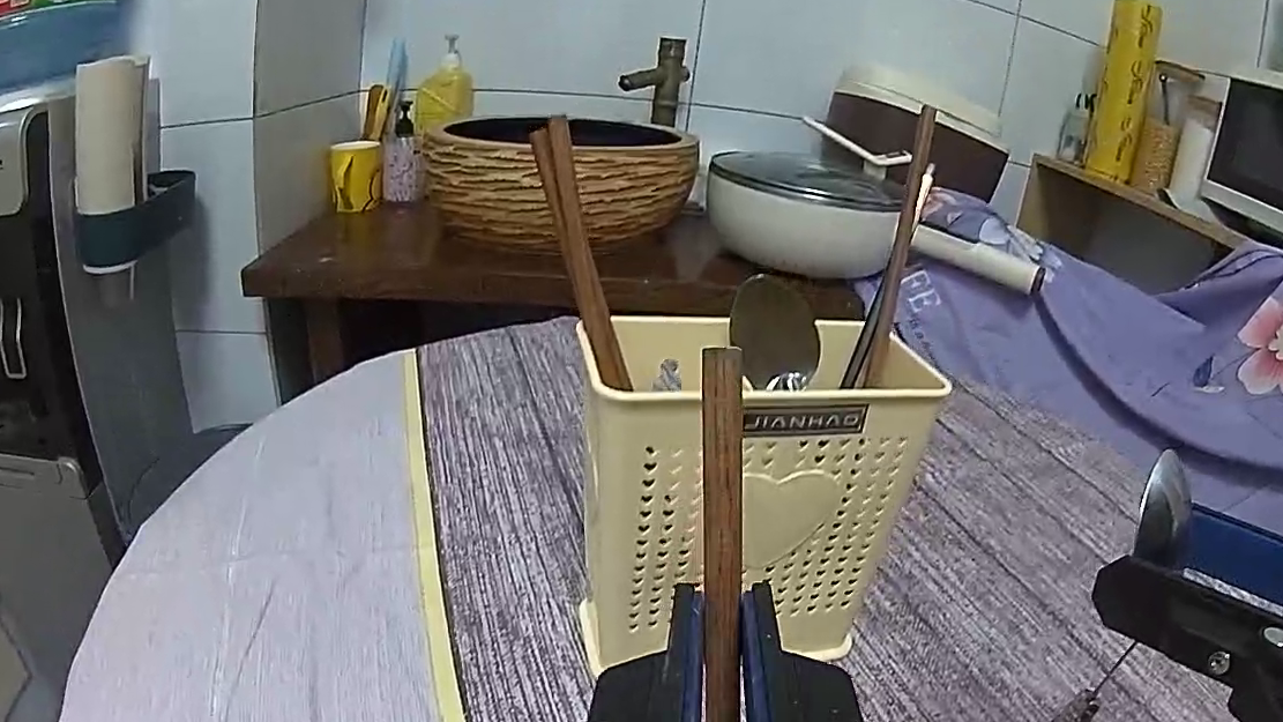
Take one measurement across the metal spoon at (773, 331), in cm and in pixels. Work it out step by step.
Physical span ≈ 3.8 cm
Endpoints: (729, 333), (818, 330)
Apparent span = sqrt((818 - 729)^2 + (333 - 330)^2) = 89 px
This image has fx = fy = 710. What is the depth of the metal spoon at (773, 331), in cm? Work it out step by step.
Distance = focal length * physical span / apparent span = 710 * 3.8 / 89 = 30.3 cm
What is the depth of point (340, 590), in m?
0.33
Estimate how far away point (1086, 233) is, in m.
1.32
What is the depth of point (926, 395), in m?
0.27
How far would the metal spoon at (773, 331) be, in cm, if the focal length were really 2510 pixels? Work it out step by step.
Distance = focal length * physical span / apparent span = 2510 * 3.8 / 89 = 107.2 cm
